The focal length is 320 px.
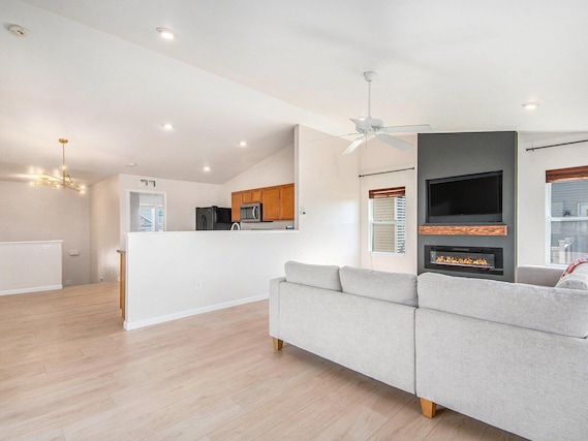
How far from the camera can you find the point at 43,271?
5.57 meters

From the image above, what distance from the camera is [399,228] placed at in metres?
6.39

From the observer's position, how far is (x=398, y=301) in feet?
7.00

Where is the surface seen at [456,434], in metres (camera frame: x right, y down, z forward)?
(0.92, 1.20, 1.77)

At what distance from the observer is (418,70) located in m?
3.05

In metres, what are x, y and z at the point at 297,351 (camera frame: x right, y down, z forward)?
(0.03, 1.23, 2.95)

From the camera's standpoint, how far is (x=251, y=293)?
483cm

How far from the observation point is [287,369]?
2.58 meters

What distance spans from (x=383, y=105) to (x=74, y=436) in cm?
427

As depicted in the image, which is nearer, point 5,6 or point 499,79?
point 5,6

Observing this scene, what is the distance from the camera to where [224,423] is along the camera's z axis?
6.16ft

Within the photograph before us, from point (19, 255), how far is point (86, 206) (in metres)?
3.04

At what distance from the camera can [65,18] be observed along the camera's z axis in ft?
8.98

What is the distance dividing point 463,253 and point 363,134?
10.3 ft

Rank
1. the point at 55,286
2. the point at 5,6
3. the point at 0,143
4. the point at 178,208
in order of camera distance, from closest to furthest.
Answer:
1. the point at 5,6
2. the point at 0,143
3. the point at 55,286
4. the point at 178,208

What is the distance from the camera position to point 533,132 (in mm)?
4668

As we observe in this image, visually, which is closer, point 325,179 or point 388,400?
point 388,400

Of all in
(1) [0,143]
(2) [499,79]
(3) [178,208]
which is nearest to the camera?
(2) [499,79]

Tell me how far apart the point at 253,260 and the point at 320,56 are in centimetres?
301

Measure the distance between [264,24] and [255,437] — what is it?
9.53 ft

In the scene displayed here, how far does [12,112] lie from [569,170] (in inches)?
290

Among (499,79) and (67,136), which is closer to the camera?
(499,79)

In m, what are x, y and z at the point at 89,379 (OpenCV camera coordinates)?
(-1.56, 1.21, 2.43)
